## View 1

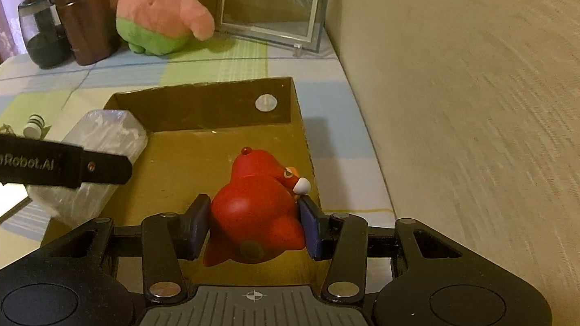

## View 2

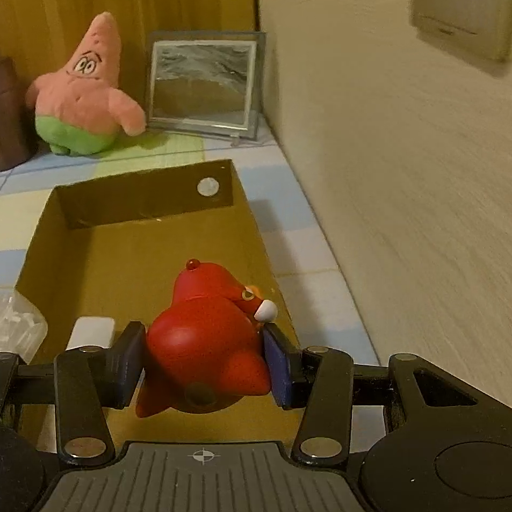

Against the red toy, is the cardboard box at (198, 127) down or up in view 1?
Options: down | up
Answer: up
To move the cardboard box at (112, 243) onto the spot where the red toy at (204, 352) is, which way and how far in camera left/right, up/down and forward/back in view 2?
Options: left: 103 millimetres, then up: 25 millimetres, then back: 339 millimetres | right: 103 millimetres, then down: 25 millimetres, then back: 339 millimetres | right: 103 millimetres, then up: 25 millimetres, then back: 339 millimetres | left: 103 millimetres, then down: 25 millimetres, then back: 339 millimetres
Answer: right: 103 millimetres, then down: 25 millimetres, then back: 339 millimetres
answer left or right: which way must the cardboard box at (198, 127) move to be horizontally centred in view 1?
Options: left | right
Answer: right
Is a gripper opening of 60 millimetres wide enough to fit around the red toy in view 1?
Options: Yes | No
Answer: Yes
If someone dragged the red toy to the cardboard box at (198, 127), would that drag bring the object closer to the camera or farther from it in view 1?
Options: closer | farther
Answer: farther
